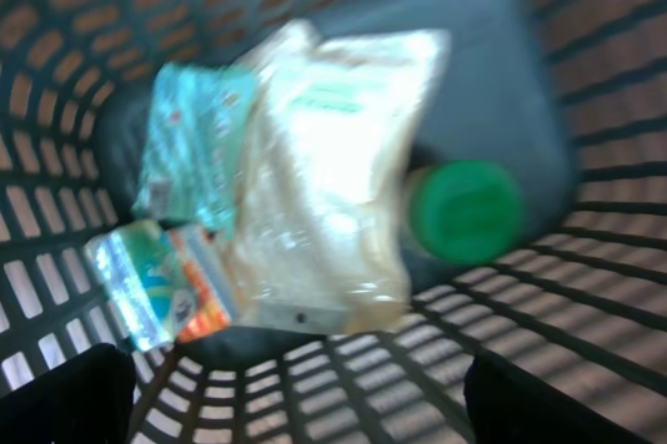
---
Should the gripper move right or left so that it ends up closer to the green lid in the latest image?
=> Right
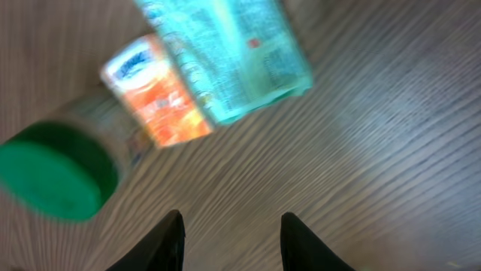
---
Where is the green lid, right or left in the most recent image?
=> Left
